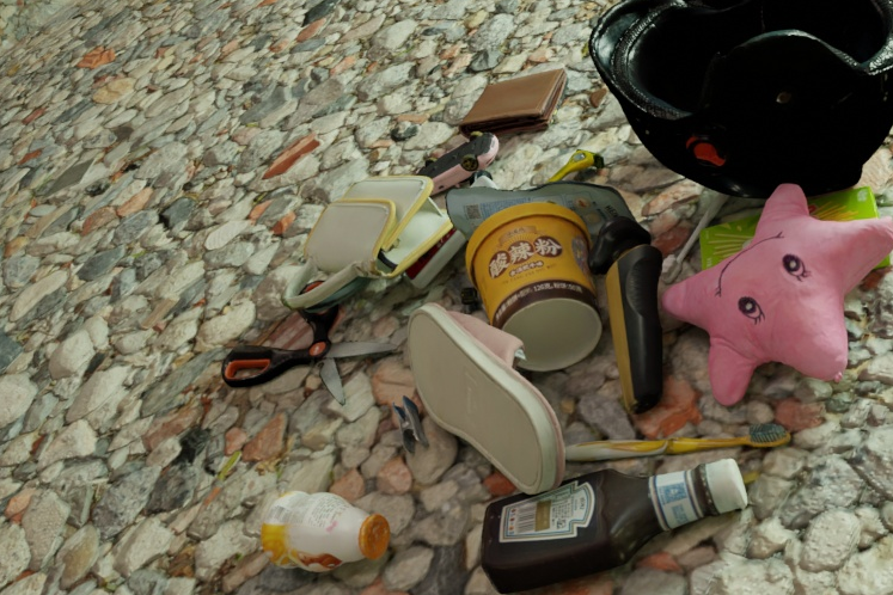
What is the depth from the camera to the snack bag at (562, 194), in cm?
106.0
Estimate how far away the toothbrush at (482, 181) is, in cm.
116.4
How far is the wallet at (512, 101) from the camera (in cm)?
134.4
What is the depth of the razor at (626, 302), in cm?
92.0
